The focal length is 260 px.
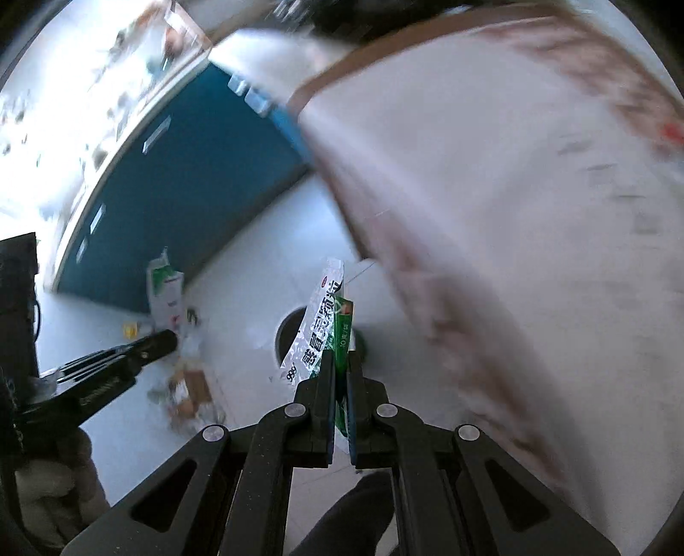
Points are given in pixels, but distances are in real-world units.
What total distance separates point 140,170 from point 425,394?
1251 millimetres

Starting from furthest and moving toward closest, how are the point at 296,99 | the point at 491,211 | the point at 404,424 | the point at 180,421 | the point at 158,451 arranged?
the point at 180,421, the point at 158,451, the point at 296,99, the point at 491,211, the point at 404,424

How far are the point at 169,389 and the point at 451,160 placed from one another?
53.07 inches

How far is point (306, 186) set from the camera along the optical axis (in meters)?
1.144

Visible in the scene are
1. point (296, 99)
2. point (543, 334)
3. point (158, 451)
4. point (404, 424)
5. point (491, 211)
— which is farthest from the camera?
point (158, 451)

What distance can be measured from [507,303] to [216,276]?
4.383 feet

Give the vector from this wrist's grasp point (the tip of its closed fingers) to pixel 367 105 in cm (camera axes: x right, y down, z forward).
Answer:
(1.9, -17.0, 2.9)

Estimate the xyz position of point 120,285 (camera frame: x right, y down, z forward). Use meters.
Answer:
(-1.087, -0.014, 0.968)

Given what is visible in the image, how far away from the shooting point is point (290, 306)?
1.031 metres

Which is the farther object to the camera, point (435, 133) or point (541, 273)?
point (435, 133)

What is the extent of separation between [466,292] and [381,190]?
0.257ft

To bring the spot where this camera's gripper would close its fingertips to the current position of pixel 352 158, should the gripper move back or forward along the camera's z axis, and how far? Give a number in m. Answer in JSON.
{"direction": "forward", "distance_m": 0.029}

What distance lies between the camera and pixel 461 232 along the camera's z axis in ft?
0.387

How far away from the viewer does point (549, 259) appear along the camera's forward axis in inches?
3.85

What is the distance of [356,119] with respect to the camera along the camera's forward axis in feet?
0.517

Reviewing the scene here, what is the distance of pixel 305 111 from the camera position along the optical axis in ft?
0.611

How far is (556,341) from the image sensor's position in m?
0.089

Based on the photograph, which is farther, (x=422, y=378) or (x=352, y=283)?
(x=352, y=283)

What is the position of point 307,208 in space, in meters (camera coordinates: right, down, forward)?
(-0.143, -0.351, 1.113)

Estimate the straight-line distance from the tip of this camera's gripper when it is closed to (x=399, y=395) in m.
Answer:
0.769

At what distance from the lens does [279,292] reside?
41.97 inches

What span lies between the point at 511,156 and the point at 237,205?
1.167 meters

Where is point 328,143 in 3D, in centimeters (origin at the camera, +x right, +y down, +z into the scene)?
(-0.8, -10.9, 17.8)

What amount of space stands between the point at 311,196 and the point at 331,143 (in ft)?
3.287

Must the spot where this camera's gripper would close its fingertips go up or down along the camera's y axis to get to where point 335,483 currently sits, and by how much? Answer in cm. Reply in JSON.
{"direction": "down", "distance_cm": 69.6}

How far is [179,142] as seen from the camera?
0.686 meters

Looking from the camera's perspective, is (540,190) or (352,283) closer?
(540,190)
